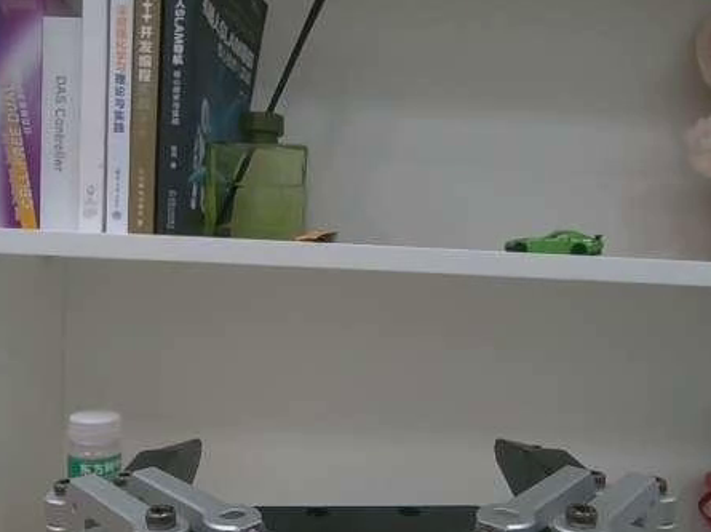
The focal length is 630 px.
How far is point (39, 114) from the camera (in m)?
0.49
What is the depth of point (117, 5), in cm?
48.4
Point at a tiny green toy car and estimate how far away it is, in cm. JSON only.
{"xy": [564, 242], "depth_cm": 52.5}
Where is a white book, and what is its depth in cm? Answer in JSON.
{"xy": [117, 179], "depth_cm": 49.3}
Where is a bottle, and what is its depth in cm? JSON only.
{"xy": [267, 170], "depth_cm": 55.7}
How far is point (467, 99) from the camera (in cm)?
68.4
